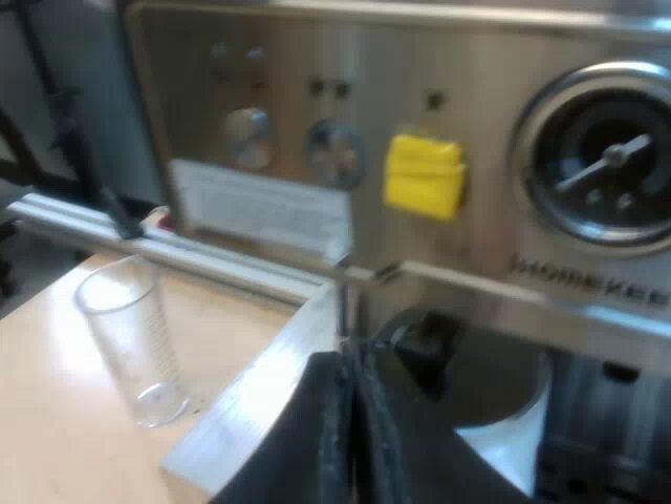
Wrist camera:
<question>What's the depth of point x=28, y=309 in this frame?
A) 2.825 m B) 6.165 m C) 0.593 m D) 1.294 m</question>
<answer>C)</answer>
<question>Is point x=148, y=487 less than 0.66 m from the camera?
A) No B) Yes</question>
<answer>B)</answer>
